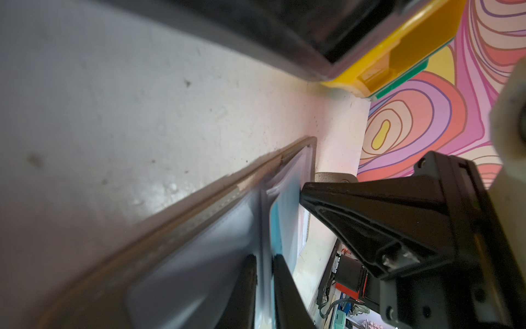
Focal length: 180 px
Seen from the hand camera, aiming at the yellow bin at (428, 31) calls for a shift up.
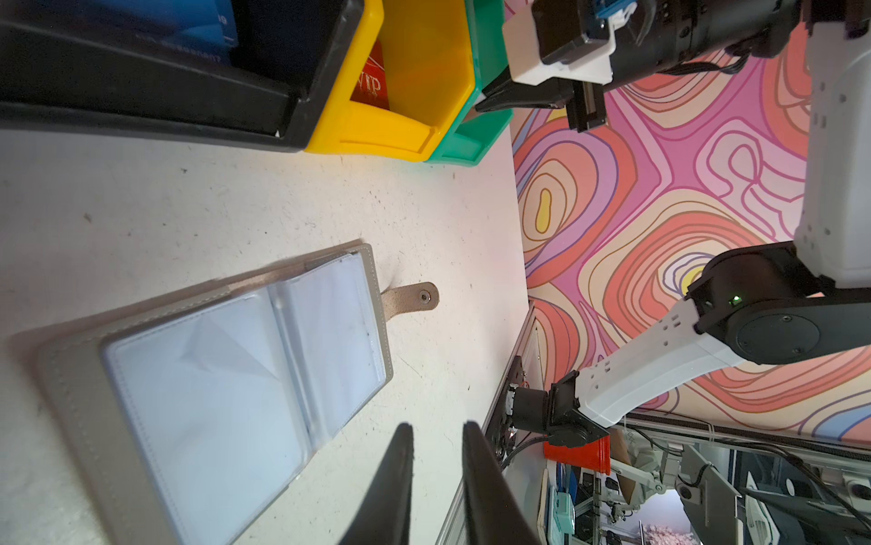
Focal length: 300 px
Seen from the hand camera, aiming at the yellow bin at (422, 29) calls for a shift up.
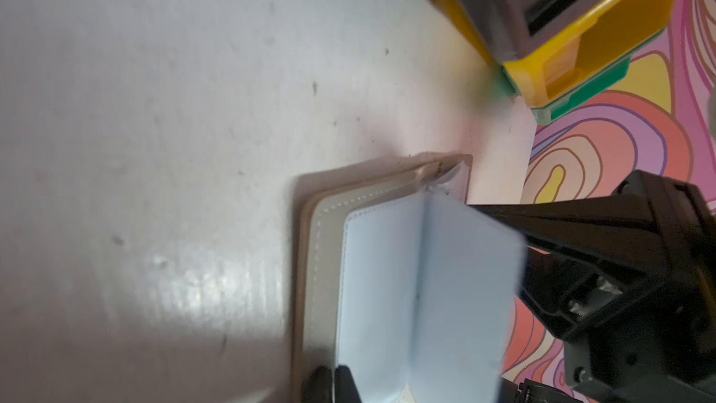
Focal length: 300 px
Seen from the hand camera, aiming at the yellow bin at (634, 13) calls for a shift up.
